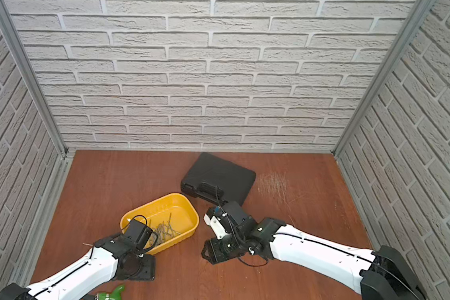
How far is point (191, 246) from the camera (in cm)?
95.1
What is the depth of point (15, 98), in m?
0.932
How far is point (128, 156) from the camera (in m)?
1.217
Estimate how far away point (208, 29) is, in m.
0.877
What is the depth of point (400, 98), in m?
0.914
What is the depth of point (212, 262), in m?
0.760
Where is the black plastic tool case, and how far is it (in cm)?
(215, 179), 107.6 cm
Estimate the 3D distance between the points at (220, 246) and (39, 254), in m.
0.603
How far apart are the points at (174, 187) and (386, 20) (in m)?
0.853
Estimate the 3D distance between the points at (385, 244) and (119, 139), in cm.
106.7
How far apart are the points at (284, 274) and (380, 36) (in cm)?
79.7
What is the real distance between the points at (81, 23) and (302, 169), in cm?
96.1
